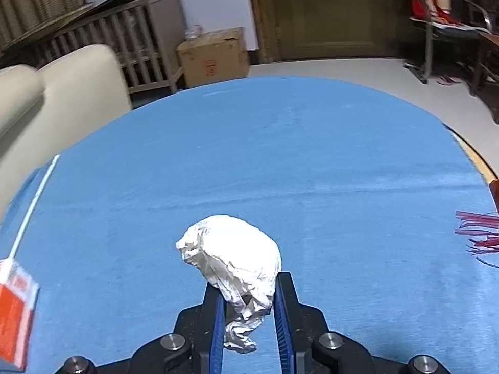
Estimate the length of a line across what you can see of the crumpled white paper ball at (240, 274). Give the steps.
Actual size ≈ 4.8 cm
Edge pixels: (211, 215), (263, 320)
Size in pixels = sqrt((263 - 211)^2 + (320 - 215)^2) = 117 px
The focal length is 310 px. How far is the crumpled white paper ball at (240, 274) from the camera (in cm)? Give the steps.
Depth = focal length * actual size / size in pixels = 310 * 4.8 / 117 = 12.7 cm
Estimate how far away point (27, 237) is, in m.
0.457
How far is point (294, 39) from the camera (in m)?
2.410
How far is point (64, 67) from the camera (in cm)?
68.1
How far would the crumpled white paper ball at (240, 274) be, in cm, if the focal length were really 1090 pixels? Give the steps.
Depth = focal length * actual size / size in pixels = 1090 * 4.8 / 117 = 44.7 cm
